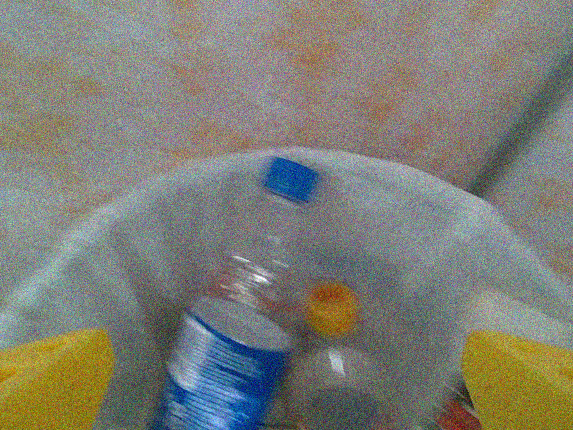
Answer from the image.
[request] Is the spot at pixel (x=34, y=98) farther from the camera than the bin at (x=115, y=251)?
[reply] nope
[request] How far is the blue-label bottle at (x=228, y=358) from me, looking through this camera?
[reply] around 18.0 cm
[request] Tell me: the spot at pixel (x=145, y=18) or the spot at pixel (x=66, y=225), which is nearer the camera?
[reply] the spot at pixel (x=145, y=18)
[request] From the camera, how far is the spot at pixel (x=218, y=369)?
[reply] around 18.0 cm
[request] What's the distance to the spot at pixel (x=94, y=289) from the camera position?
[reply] around 19.9 cm
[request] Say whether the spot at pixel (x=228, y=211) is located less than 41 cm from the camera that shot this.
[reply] yep
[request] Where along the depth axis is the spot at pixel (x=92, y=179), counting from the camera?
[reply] around 17.9 cm
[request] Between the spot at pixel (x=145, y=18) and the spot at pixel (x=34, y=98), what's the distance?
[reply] around 5.4 cm
